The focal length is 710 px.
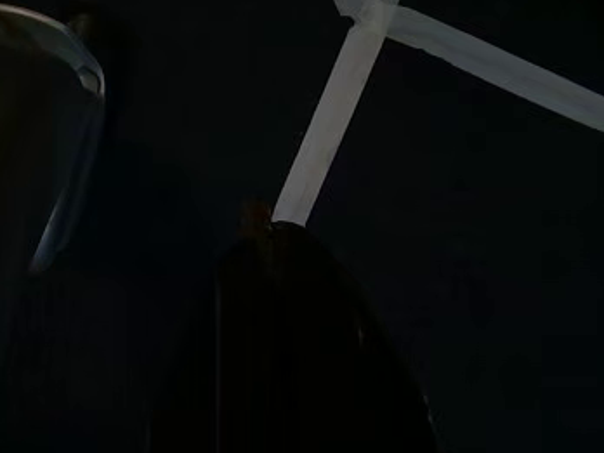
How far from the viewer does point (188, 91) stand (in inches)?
24.22

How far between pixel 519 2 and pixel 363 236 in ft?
0.868

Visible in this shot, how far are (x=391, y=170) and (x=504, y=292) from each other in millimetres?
178

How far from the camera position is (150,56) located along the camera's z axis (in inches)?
23.55

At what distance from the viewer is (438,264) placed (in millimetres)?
721

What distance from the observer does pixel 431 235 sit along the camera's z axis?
2.330 ft

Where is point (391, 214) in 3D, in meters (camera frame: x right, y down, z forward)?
(0.084, -0.014, 0.694)

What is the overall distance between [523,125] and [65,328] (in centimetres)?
47.7

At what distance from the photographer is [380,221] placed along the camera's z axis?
0.694 metres

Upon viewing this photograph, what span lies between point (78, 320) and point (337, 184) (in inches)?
10.74

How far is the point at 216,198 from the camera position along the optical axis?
0.648m

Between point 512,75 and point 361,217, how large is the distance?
0.648 feet

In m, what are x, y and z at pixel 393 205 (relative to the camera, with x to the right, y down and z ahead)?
(0.086, -0.022, 0.692)

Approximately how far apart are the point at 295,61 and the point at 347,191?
13.4 cm

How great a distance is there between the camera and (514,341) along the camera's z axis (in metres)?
0.765

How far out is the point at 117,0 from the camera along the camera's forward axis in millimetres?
578

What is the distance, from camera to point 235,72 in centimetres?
62.1

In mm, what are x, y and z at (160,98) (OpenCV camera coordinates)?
(-126, -115, 610)
